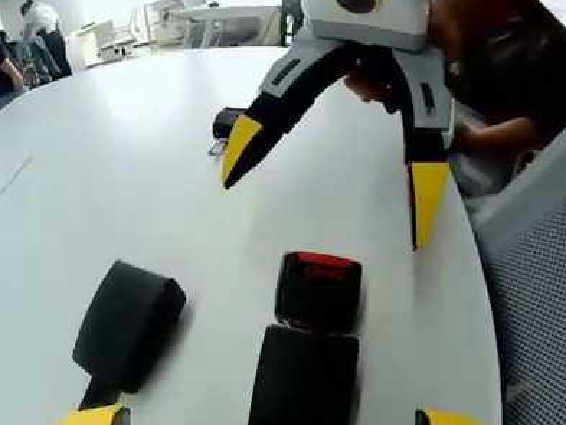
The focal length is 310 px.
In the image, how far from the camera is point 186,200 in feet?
0.793

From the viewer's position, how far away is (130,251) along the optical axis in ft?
0.674

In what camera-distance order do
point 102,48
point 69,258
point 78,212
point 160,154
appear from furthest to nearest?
point 102,48 → point 160,154 → point 78,212 → point 69,258

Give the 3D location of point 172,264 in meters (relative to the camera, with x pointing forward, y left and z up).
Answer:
(0.198, 0.076, -0.034)

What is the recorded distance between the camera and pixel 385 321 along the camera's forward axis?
0.170 meters

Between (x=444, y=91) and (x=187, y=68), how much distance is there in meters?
0.468

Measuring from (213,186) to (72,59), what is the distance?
12.015 feet

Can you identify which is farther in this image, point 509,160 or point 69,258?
point 509,160

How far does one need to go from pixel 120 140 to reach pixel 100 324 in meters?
0.255

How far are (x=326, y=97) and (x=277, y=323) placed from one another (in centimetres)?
31.4

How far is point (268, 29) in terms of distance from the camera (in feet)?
6.477

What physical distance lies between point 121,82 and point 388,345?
1.922 feet

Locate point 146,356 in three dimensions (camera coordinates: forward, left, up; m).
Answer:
(0.140, 0.074, -0.076)

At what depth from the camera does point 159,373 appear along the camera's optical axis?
0.473 ft

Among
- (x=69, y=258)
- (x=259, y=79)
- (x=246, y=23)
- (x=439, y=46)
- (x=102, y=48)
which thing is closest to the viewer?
(x=439, y=46)

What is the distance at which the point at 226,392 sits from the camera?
139 mm

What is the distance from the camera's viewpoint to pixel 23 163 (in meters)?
0.317

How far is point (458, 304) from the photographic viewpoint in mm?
177

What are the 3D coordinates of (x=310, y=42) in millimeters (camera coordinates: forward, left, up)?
(198, -21, 125)

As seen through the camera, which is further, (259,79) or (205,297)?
(259,79)

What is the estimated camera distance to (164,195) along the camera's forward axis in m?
0.248

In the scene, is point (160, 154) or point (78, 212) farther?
point (160, 154)

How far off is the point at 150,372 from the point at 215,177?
169 millimetres
